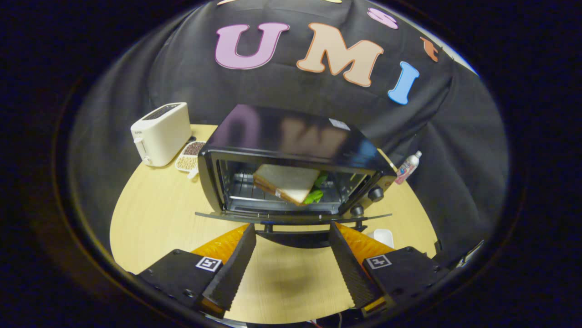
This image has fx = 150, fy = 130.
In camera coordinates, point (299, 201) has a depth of 10.0 in.
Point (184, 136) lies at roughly 16.6 in from the camera.
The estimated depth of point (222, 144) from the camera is 7.3 in.
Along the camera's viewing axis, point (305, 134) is 10.5 in out.
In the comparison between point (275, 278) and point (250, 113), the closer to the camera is point (275, 278).
